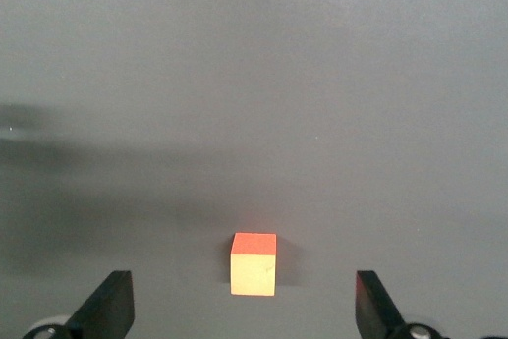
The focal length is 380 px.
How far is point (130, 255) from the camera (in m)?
0.578
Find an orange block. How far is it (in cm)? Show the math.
Position in the image: (254, 251)
Edge pixels: (253, 233), (253, 295)
Size in pixels = 295 - 233 = 62 px
Actual size ~ 8.4 cm
Depth = focal length * actual size / size in pixels = 380 * 8.4 / 62 = 51.5 cm
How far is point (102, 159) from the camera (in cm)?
54.0
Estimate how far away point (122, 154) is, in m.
0.538
